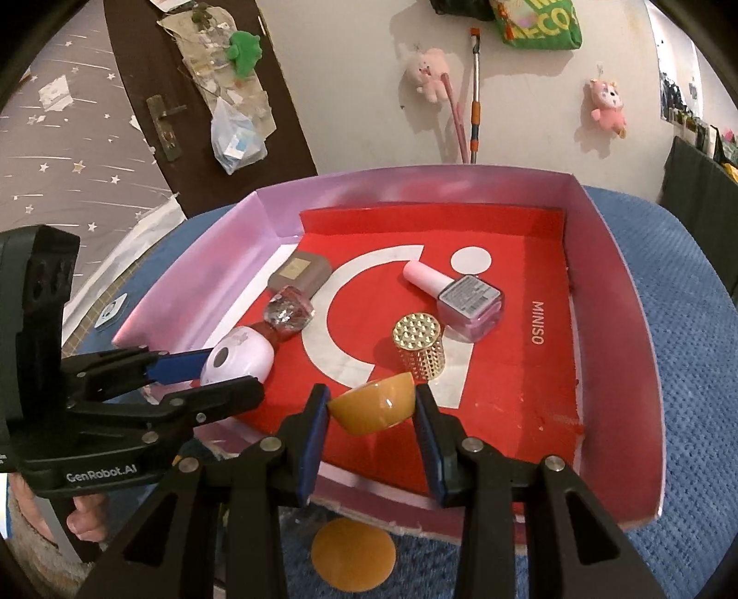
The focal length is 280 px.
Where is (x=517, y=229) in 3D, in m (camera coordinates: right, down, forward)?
(0.122, -0.074, 0.202)

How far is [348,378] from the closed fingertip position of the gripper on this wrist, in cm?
4.1

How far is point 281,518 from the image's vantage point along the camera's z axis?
118mm

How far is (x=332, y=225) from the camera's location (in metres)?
0.272

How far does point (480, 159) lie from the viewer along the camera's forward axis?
1022 mm

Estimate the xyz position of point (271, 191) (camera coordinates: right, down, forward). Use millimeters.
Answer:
(-104, -137, 268)

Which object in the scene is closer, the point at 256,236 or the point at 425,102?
the point at 256,236

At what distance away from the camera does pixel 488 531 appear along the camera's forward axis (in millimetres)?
44

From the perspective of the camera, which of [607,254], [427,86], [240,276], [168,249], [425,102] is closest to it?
[607,254]

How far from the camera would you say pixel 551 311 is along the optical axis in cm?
15.6

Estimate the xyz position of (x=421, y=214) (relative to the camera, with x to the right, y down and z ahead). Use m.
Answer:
(0.045, -0.091, 0.229)

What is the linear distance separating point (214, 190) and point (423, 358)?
3.312 ft

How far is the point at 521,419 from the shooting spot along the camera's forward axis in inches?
4.72

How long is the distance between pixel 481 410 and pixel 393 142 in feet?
4.339

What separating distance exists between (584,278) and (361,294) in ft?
0.527

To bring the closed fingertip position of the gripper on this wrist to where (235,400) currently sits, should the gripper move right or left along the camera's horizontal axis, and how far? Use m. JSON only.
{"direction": "left", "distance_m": 0.065}

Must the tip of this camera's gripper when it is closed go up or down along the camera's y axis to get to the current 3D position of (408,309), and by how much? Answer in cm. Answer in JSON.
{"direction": "up", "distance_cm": 4.4}

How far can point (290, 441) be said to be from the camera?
8.1 cm

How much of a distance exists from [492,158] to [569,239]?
3.659 feet

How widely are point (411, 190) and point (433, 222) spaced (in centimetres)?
3.4

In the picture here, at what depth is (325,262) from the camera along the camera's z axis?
0.749 feet

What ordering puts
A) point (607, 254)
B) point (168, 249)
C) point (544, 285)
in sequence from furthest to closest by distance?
point (168, 249)
point (544, 285)
point (607, 254)

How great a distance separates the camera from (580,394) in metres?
0.116

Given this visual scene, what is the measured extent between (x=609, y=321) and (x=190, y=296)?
0.307 meters

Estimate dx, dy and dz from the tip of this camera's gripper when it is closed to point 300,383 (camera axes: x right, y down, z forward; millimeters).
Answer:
(-45, 4, 44)

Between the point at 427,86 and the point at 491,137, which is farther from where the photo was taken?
the point at 491,137

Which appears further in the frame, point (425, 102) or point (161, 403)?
point (425, 102)
